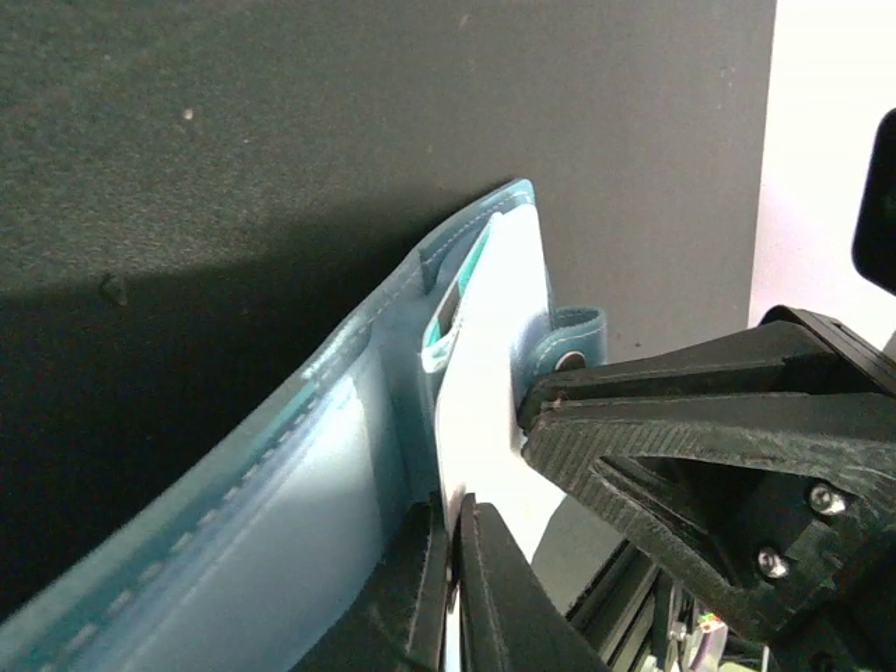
What left/right and up/down correction puts the white credit card at pixel (506, 300) dead ahead of the jaws in centimetres? Right 1.1 cm, up 2.7 cm
Give me the depth of the white credit card at pixel (506, 300). Report lengths in centimetres. 12.1 cm
